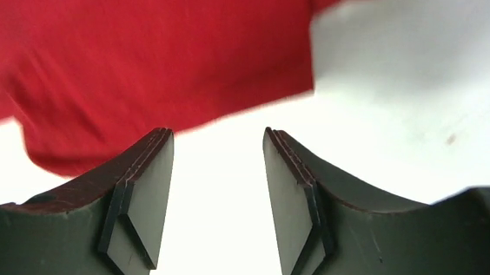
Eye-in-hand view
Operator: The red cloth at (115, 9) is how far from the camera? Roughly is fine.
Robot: Roughly 7 inches.
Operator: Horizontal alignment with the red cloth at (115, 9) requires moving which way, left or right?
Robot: Left, that's it.
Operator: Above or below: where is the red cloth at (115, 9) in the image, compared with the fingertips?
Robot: In the image, the red cloth at (115, 9) is above the fingertips.
